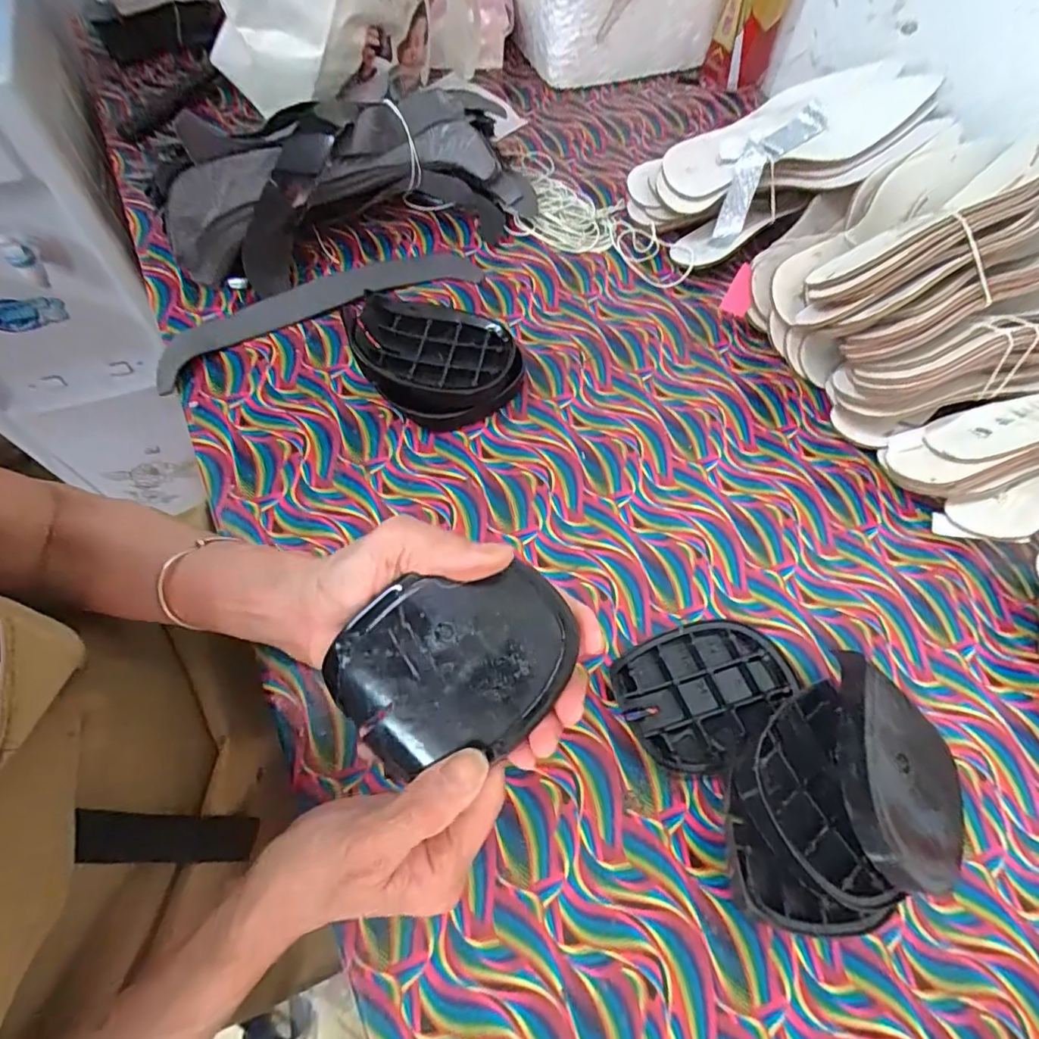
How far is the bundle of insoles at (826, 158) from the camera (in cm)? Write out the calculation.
Endpoints: (660, 230), (938, 74)
Real size ≈ 30.9 cm
Size in the image = √((938 − 660)² + (230 − 74)²) = 319 px
Focal length ≈ 560 px
Distance = focal length × real size ÷ size in the image = 560 × 30.9 ÷ 319 = 54.2 cm
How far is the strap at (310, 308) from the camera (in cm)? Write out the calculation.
Endpoints: (157, 370), (466, 258)
Real size ≈ 28.6 cm
Size in the image = √((466 − 157)² + (370 − 258)²) = 329 px
Distance = focal length × real size ÷ size in the image = 560 × 28.6 ÷ 329 = 48.7 cm
